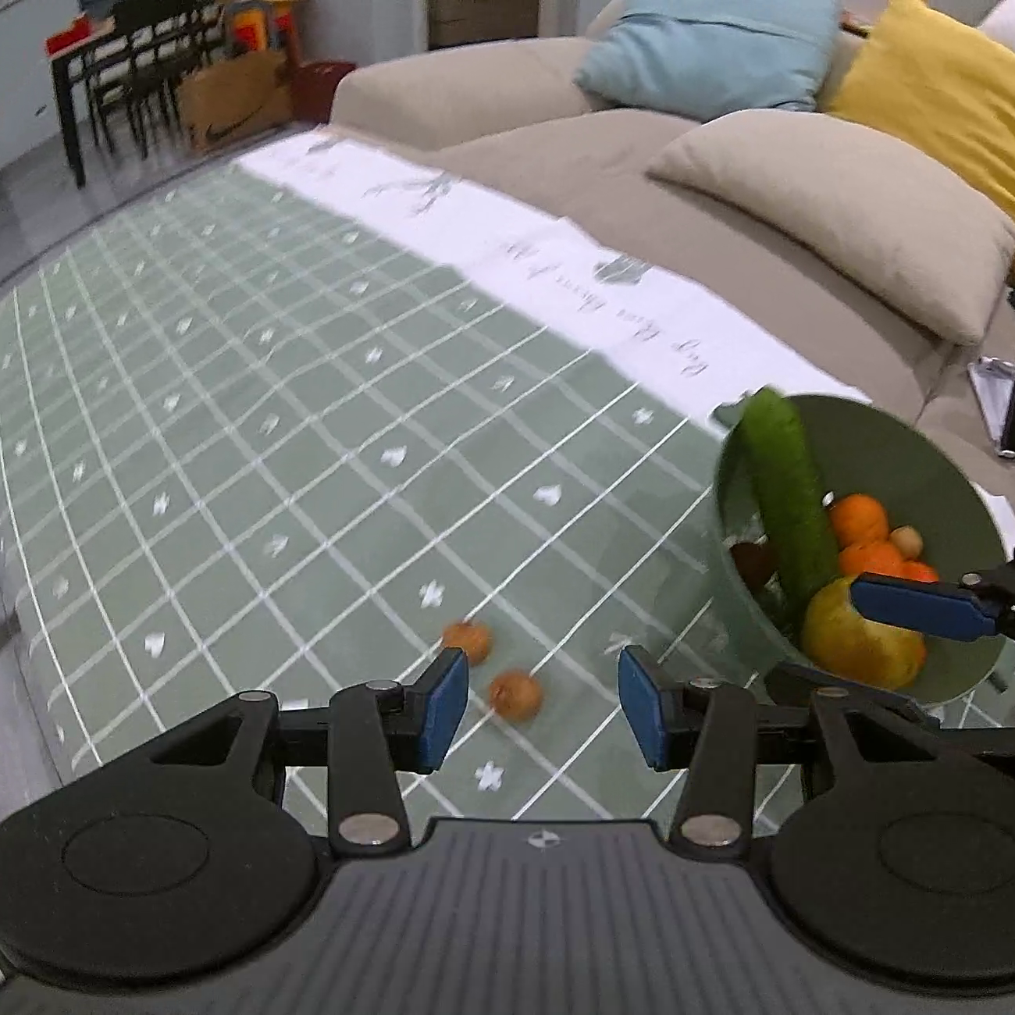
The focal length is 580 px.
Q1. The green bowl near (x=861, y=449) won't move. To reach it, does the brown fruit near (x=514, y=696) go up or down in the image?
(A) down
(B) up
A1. B

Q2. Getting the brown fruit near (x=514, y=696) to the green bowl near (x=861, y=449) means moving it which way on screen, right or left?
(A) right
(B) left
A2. A

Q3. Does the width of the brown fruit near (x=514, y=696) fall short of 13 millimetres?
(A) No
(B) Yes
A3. A

